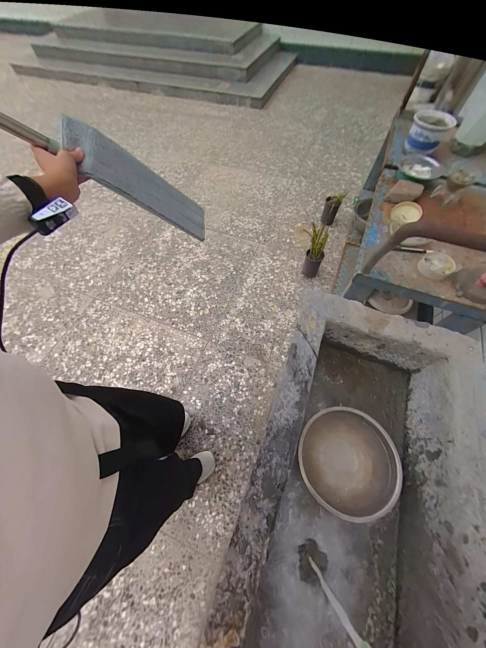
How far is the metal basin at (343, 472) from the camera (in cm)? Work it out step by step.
Edge pixels: (351, 408), (351, 522)
Real size ≈ 30.6 cm
Apparent size = 522 - 408 = 114 px
Focal length ≈ 230 px
Depth = focal length · real size / apparent size = 230 · 30.6 / 114 = 61.7 cm
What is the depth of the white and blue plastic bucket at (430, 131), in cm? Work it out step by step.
Edge pixels: (410, 127), (455, 127)
Real size ≈ 19.5 cm
Apparent size = 455 - 410 = 45 px
Depth = focal length · real size / apparent size = 230 · 19.5 / 45 = 99.7 cm
